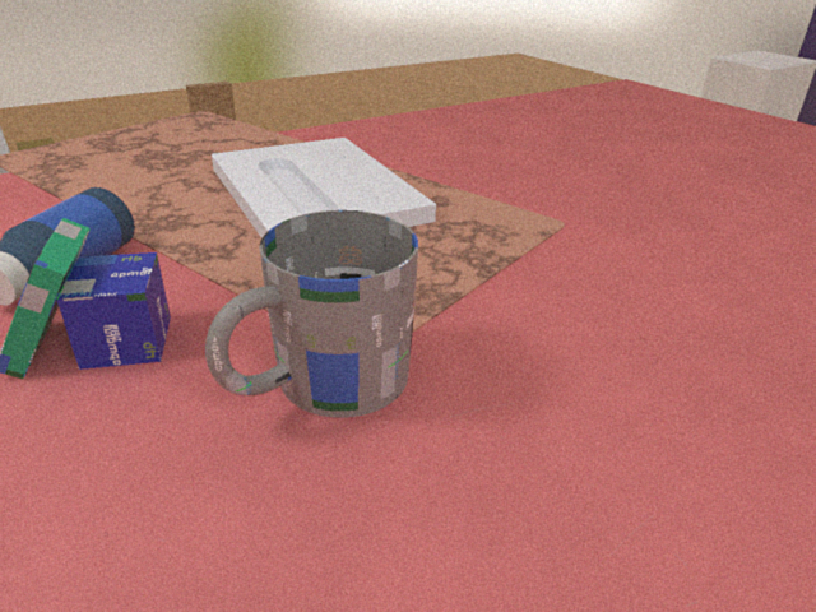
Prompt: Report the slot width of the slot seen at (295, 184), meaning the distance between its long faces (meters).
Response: 0.032 metres

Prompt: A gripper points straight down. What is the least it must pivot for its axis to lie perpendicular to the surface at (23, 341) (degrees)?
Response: 90 degrees

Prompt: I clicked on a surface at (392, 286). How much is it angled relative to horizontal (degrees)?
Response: 89 degrees

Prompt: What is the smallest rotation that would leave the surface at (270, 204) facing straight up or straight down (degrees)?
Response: 0 degrees

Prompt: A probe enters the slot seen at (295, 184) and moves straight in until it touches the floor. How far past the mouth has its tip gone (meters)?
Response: 0.010 metres

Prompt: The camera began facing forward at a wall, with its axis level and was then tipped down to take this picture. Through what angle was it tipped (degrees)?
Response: 32 degrees

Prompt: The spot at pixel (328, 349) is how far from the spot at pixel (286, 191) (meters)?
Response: 0.296 metres

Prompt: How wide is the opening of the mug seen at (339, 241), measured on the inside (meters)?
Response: 0.073 metres

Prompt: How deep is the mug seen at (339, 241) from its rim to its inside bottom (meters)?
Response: 0.078 metres

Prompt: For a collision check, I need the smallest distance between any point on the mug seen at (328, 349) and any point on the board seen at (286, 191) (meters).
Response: 0.119 metres

